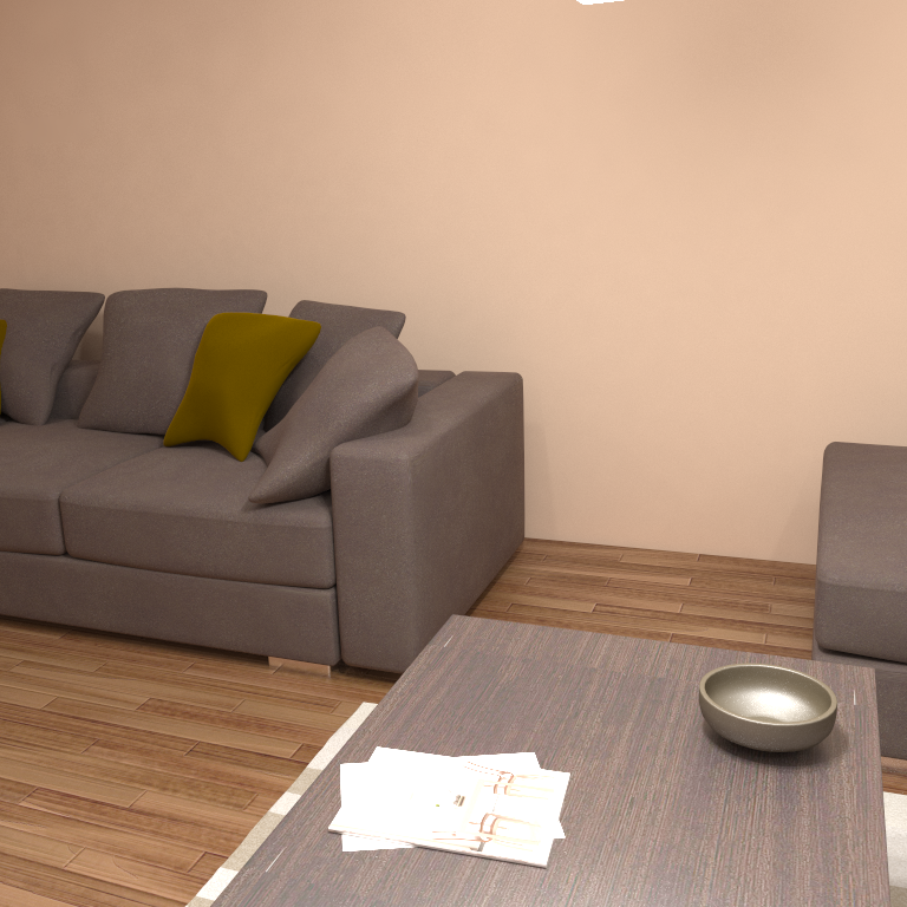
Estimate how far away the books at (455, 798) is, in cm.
167.2
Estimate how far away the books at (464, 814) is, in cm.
165.6
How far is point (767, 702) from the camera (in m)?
1.75
